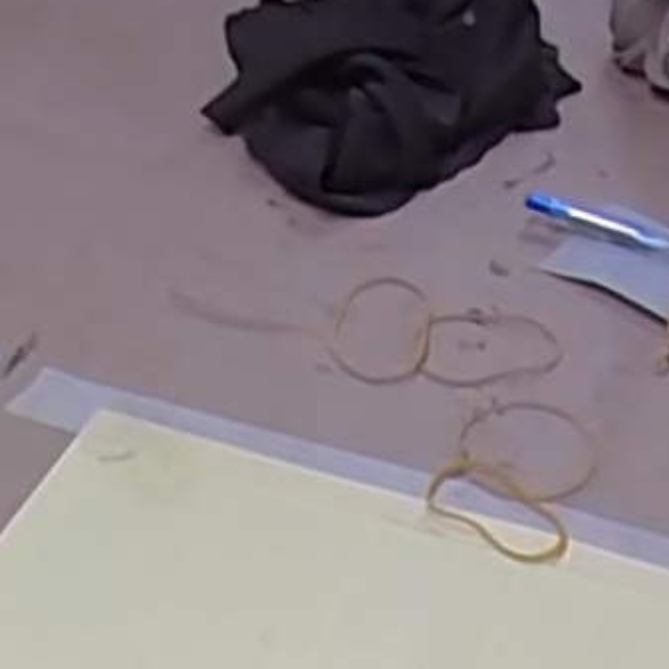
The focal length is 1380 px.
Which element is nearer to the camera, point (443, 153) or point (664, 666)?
point (664, 666)

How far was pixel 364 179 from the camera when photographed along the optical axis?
0.56 meters

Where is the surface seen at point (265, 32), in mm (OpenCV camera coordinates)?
(-31, -136, 619)

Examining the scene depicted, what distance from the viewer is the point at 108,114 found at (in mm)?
607

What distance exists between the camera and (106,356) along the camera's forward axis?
0.50 meters

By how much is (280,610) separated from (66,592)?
0.211ft

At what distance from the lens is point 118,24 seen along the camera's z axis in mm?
662

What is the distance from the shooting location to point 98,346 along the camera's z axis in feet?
1.65

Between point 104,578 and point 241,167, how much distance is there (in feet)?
0.71

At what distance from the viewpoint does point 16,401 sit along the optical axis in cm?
48.6

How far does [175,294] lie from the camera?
52.3 cm

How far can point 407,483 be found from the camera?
45.4 cm

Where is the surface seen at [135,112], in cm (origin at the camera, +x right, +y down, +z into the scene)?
(-8.7, -9.8, 60.6)

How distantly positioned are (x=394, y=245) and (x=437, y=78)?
0.11 metres

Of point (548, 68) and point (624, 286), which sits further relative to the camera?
point (548, 68)

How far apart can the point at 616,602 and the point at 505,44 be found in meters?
0.29

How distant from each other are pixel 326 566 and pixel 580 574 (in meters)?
0.08

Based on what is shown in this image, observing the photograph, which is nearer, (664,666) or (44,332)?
(664,666)

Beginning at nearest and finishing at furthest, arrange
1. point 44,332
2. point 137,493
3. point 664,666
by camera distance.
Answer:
point 664,666, point 137,493, point 44,332

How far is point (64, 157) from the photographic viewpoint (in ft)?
1.93

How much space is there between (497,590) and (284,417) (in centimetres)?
9.9

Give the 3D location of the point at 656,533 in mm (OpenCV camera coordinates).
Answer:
(102, 63, 435)

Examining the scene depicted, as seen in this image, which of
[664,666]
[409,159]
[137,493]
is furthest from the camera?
[409,159]
